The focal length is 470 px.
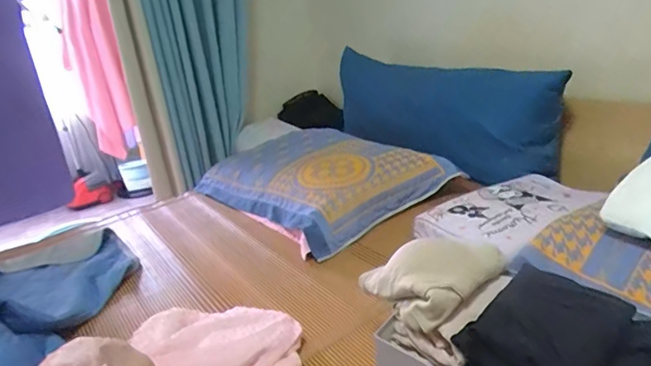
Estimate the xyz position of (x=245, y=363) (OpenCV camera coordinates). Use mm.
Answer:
(-117, 264, 687)

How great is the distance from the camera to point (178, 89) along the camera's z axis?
2059 mm

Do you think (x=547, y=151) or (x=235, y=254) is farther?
(x=547, y=151)

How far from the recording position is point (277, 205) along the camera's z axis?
3.817ft

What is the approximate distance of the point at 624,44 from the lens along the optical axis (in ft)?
3.61

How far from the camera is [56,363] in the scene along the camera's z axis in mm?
628

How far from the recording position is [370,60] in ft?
5.26

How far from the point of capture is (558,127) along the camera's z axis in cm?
121.4

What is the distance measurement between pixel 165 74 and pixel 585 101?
1555 mm

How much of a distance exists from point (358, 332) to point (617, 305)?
0.38m

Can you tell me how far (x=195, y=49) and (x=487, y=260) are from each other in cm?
160.1

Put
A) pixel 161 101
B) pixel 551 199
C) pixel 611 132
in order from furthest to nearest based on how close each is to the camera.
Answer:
pixel 161 101
pixel 611 132
pixel 551 199

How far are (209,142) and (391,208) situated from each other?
5.011 ft

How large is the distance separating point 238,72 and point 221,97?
13.9 cm

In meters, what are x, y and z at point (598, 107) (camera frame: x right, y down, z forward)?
(0.682, -0.189, 1.171)

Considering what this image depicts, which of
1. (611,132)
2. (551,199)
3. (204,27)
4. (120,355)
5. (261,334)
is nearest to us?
(120,355)

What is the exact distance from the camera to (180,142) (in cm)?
244.7

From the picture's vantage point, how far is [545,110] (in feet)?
3.87

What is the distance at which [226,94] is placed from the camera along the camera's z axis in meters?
2.12

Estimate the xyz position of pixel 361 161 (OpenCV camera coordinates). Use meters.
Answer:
(0.093, -0.057, 1.215)

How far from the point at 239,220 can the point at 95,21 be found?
149.5 cm

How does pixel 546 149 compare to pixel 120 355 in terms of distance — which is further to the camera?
pixel 546 149

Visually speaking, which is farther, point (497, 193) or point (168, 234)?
point (168, 234)
